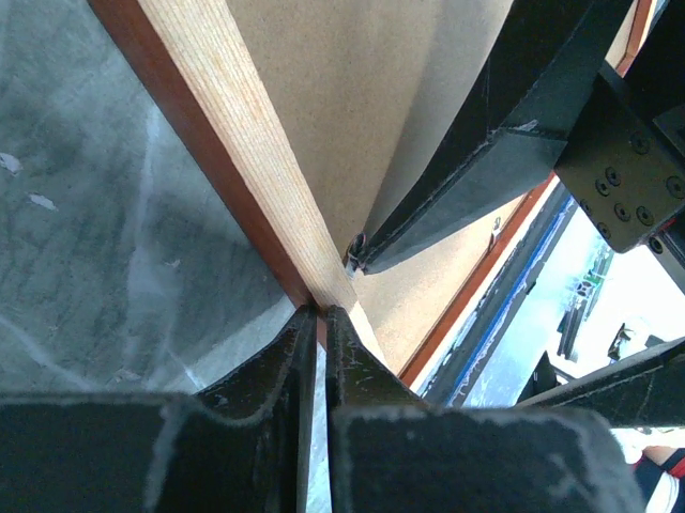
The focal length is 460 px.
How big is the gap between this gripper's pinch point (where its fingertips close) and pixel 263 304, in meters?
0.02

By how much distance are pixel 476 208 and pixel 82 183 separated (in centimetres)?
11.6

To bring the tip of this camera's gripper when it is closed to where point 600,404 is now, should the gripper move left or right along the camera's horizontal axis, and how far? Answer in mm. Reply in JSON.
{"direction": "right", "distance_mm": 69}

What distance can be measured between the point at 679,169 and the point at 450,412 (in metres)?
0.12

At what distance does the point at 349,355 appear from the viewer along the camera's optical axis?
98 mm

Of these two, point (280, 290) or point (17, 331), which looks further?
point (280, 290)

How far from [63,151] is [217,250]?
4.7 cm

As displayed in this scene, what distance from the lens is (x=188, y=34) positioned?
0.265 feet

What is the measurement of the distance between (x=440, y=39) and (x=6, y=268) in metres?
0.14

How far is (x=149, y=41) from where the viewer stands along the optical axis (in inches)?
3.14

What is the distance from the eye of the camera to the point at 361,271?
6.67 inches

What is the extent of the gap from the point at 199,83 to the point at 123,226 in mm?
37

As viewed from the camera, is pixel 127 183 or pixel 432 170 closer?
pixel 127 183

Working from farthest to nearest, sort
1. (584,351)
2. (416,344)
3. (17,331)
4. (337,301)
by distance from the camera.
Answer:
1. (584,351)
2. (416,344)
3. (337,301)
4. (17,331)

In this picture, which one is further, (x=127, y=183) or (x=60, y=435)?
(x=127, y=183)

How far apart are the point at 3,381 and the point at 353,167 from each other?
0.334ft

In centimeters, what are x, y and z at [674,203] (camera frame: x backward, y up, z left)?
(-12.1, 1.4, -8.8)

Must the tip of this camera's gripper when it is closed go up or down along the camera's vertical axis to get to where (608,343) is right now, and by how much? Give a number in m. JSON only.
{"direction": "down", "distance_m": 0.183}

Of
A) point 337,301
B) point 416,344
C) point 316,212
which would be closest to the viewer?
point 316,212

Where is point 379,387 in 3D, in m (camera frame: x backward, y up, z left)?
(-0.081, -0.023, -0.007)

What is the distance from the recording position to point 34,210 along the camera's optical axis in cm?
8.5

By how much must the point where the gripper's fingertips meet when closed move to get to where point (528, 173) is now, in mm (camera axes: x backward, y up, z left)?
(-1, 45, -67)

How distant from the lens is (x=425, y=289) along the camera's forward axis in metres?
0.23

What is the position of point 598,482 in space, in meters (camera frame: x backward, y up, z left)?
(-0.030, -0.015, -0.017)

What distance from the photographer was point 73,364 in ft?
0.34

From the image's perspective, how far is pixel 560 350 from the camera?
1.07m

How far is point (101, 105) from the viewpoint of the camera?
0.285ft
